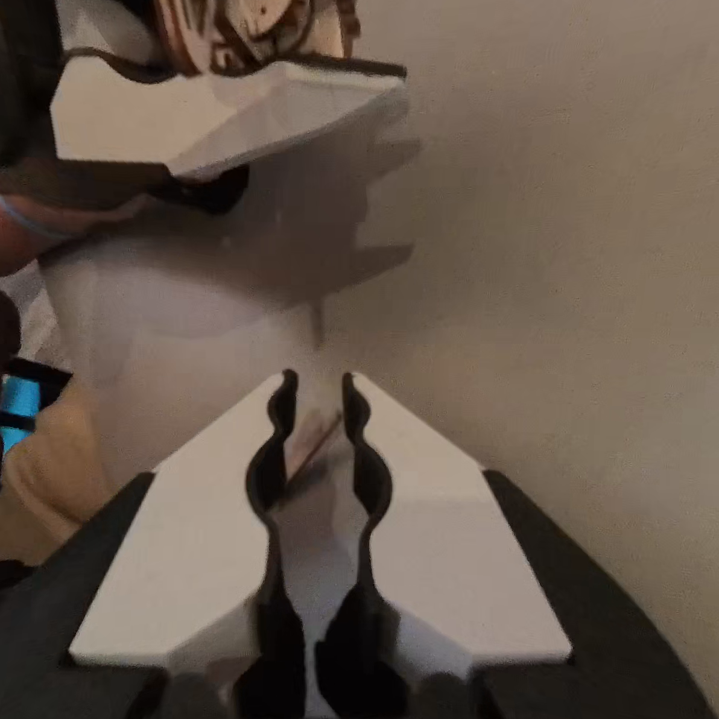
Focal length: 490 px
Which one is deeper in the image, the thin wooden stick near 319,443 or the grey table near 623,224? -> the thin wooden stick
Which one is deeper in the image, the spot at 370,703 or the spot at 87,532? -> the spot at 370,703
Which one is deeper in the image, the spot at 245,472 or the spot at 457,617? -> the spot at 245,472
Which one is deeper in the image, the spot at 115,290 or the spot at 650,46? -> the spot at 115,290
